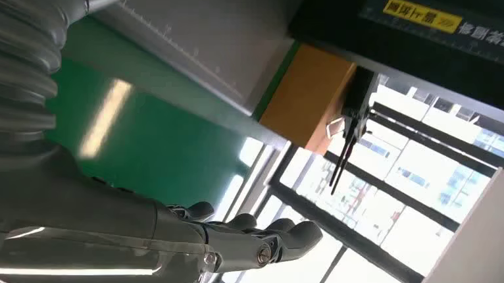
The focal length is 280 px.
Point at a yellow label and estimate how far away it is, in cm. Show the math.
Location: (423, 15)
Opposite edges: (386, 4), (457, 25)
Size in the image = sqrt((457 - 386)**2 + (25 - 4)**2) = 74 px
Physical size ~ 9.4 cm
Depth = focal length * physical size / size in the image = 280 * 9.4 / 74 = 35.6 cm
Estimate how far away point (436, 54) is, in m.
0.367
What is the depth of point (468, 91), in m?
0.348
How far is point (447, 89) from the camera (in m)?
0.358
